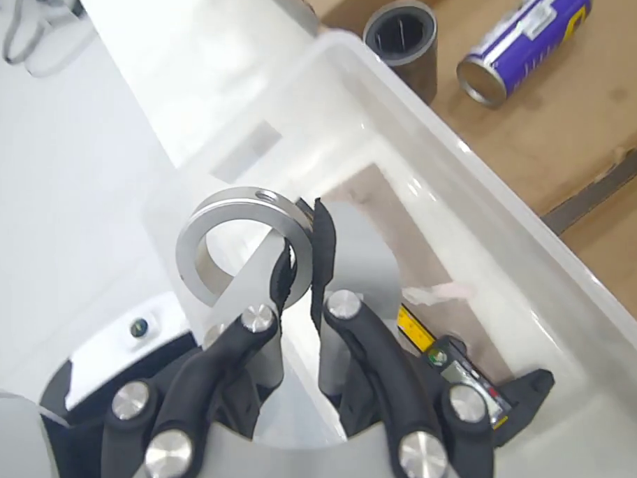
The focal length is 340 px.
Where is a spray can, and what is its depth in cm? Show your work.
Pixel: (557, 6)
Endpoints: (509, 13), (548, 53)
Size in pixels = sqrt((548 - 509)^2 + (53 - 13)^2) = 56 px
Actual size ≈ 3.9 cm
Depth = focal length * actual size / size in pixels = 340 * 3.9 / 56 = 23.7 cm
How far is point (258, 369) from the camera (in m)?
0.088
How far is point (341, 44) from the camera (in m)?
0.216
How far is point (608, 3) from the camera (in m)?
0.245
